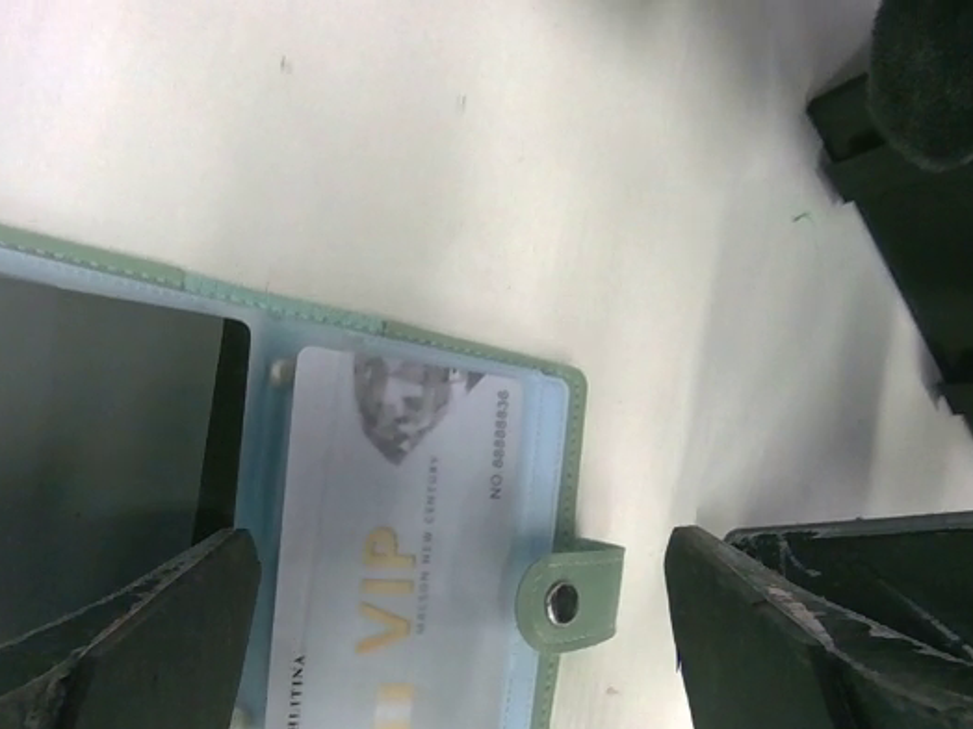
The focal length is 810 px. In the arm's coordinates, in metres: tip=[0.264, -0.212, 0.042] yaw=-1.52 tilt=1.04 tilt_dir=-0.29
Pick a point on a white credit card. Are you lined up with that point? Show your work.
White credit card: at (396, 629)
Spot straight below the gripper: (399, 541)
Error right in the image ≈ -0.001 m
Error up in the image ≈ -0.019 m
Image right, in the arm's axes = (cos(yaw), sin(yaw)) = (cos(-1.52), sin(-1.52)) = (0.051, -0.999)
Image up, in the arm's axes = (-sin(yaw), cos(yaw)) = (0.999, 0.051)
Move = error right × image right + error up × image up = -0.001 × (0.051, -0.999) + (-0.019) × (0.999, 0.051) = (-0.019, 0.000) m
Goal = tip + move = (0.264, -0.212) + (-0.019, 0.000) = (0.245, -0.212) m
Distance to move = √((-0.019)² + 0.000²) = 0.019 m
Lined up (within 0.02 m)? 0.019 < 0.02, so yes
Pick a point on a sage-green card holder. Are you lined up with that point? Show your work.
Sage-green card holder: at (62, 407)
Spot straight below the gripper: (399, 541)
Error right in the image ≈ -0.066 m
Error up in the image ≈ 0.025 m
Image right, in the arm's axes = (cos(yaw), sin(yaw)) = (cos(-1.52), sin(-1.52)) = (0.051, -0.999)
Image up, in the arm's axes = (-sin(yaw), cos(yaw)) = (0.999, 0.051)
Move = error right × image right + error up × image up = -0.066 × (0.051, -0.999) + 0.025 × (0.999, 0.051) = (0.022, 0.067) m
Goal = tip + move = (0.264, -0.212) + (0.022, 0.067) = (0.286, -0.145) m
Distance to move = √(0.022² + 0.067²) = 0.071 m
Lined up (within 0.02 m)? 0.071 ≥ 0.02, so no
